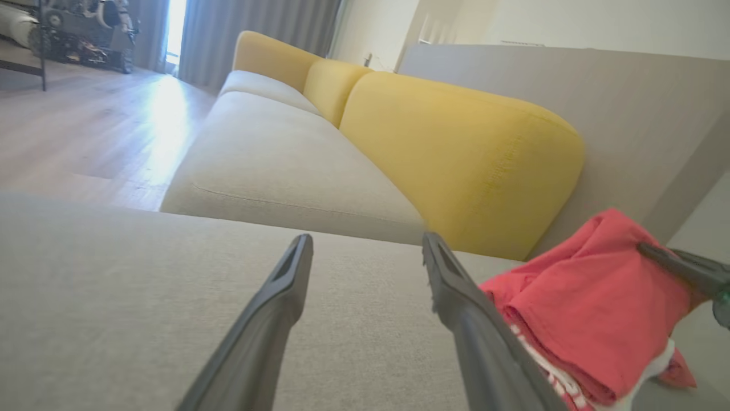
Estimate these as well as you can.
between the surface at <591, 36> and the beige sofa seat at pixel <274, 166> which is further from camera the surface at <591, 36>
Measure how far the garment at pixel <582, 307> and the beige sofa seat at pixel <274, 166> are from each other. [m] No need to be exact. roughly 0.55 metres
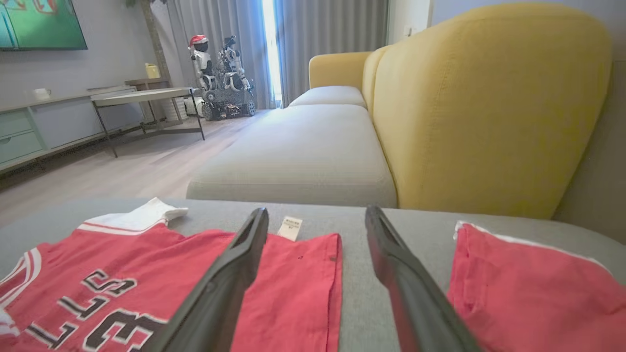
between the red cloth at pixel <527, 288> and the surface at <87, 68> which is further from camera the surface at <87, 68>
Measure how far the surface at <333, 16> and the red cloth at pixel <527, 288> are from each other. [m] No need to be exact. roughly 3.75 metres
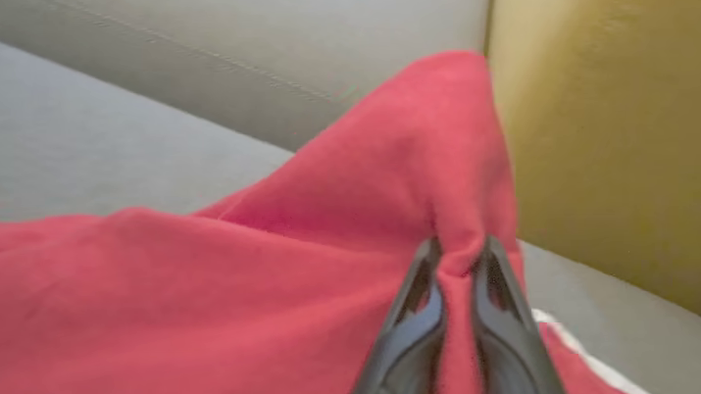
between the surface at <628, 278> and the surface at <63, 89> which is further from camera the surface at <628, 278>
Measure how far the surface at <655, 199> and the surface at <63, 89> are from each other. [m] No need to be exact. roughly 0.47 metres
